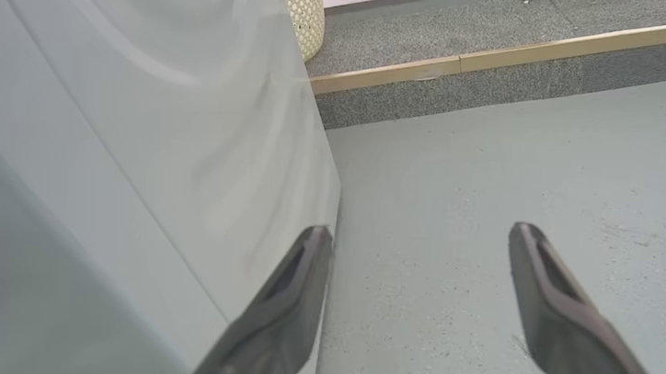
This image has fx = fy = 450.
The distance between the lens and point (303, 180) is 62.2 centimeters.
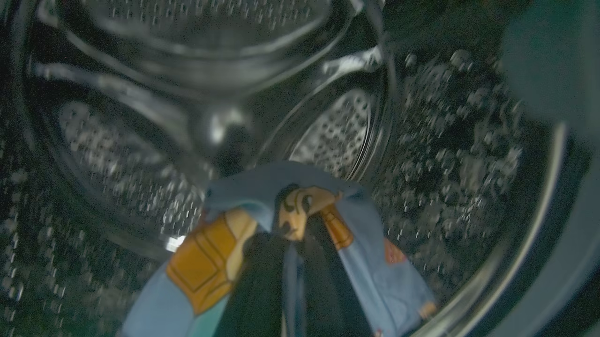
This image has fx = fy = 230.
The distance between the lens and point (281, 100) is 31.6 centimeters.
